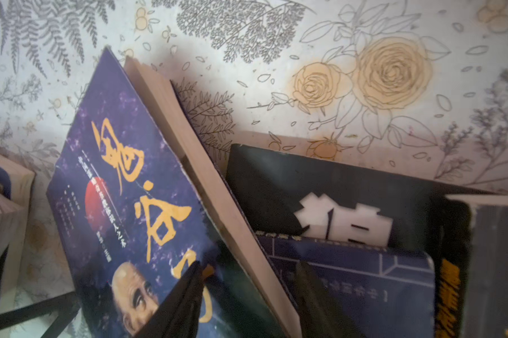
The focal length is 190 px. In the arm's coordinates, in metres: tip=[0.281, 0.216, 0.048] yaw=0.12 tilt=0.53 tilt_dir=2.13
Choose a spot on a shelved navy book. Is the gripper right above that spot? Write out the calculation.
Shelved navy book: at (136, 229)
Where the gripper would land: (250, 273)
Error right in the picture ≈ -0.065 m
Error up in the picture ≈ 0.017 m
Picture right, in the arm's axes = (cos(yaw), sin(yaw)) = (cos(0.12), sin(0.12)) = (0.993, 0.120)
Picture up, in the arm's axes = (-sin(yaw), cos(yaw)) = (-0.120, 0.993)
Move = error right × picture right + error up × picture up = -0.065 × (0.993, 0.120) + 0.017 × (-0.120, 0.993) = (-0.067, 0.009) m
Target = tip + move = (0.281, 0.216) + (-0.067, 0.009) = (0.214, 0.225) m
Distance to move = √((-0.067)² + 0.009²) = 0.068 m
Lined up (within 0.02 m)? 0.068 ≥ 0.02, so no
